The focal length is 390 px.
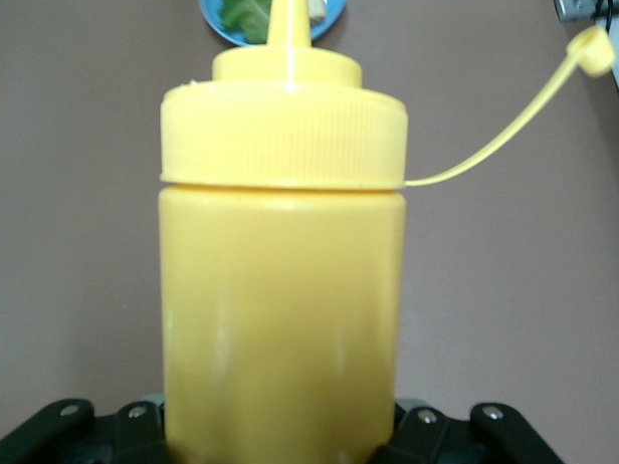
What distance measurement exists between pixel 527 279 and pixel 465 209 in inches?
3.94

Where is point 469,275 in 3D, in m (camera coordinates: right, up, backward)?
(0.176, -0.048, -0.422)

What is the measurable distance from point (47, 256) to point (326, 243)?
509mm

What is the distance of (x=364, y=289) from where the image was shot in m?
0.079

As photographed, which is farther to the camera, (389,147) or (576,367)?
(576,367)

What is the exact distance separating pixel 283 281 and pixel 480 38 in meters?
0.549

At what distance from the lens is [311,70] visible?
79 mm

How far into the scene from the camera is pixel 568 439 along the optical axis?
0.374 metres

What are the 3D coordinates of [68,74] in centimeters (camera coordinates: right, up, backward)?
(-33.2, 21.7, -53.7)

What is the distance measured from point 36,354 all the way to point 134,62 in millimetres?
388

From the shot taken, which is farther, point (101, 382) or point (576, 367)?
point (101, 382)

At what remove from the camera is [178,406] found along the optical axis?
8.5 centimetres

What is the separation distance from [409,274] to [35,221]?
0.457 metres

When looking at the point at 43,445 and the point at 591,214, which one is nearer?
the point at 43,445

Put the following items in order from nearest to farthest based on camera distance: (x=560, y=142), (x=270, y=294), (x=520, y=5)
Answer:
(x=270, y=294) < (x=560, y=142) < (x=520, y=5)

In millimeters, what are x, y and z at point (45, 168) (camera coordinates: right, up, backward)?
(-339, 82, -501)

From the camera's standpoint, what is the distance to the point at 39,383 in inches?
17.01

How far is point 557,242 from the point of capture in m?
0.424

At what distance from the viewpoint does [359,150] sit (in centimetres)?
7.6

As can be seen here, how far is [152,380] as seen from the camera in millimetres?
423

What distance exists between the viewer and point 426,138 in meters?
0.469

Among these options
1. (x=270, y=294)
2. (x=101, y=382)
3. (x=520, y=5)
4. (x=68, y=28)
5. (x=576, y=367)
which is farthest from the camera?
(x=68, y=28)

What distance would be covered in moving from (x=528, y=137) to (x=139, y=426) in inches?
19.66
